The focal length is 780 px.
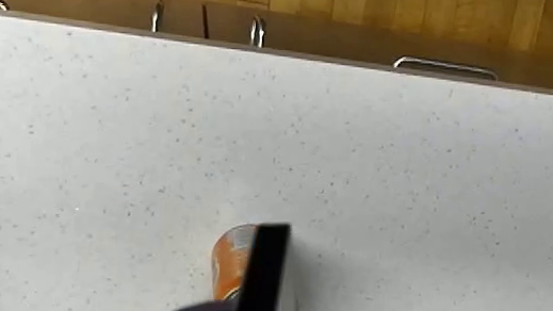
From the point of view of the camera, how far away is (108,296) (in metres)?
0.613

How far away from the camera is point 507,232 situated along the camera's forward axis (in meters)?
0.634

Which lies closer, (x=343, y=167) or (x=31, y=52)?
(x=31, y=52)

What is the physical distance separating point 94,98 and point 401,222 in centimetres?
25.2

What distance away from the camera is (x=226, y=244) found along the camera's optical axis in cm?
59.6

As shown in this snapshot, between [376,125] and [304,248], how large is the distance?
11.4 centimetres

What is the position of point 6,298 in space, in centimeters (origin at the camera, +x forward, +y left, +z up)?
(60.6, 20.0, -10.8)

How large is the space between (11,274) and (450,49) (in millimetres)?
1003

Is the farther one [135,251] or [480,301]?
[480,301]

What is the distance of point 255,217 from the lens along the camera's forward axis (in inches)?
23.98

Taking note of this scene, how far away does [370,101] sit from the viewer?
0.593 meters

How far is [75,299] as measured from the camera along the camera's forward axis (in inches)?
24.05

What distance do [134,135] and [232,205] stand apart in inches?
3.52

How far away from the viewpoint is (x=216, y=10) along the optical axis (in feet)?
4.150

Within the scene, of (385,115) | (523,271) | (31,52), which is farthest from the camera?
(523,271)

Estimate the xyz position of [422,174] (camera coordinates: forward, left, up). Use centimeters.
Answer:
(61.4, -11.7, -1.5)

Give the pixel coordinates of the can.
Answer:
[229,261]

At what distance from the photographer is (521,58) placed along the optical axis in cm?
140.2
